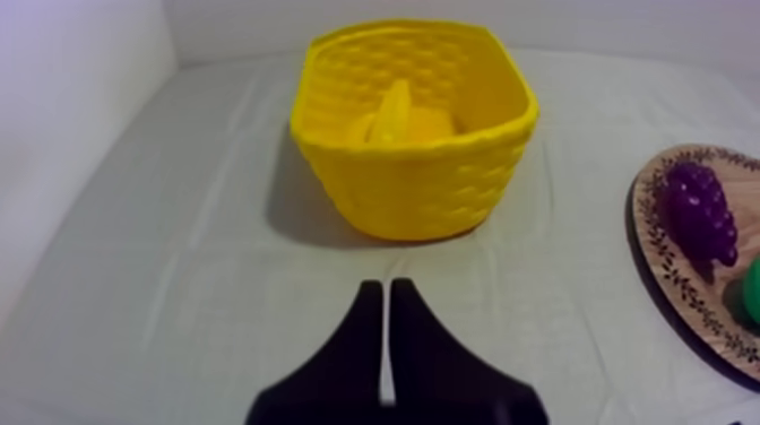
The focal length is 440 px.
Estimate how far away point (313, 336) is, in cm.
31.1
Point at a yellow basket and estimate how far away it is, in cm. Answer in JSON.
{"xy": [415, 189], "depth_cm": 30.9}
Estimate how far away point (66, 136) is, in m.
0.435
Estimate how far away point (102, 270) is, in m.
0.376
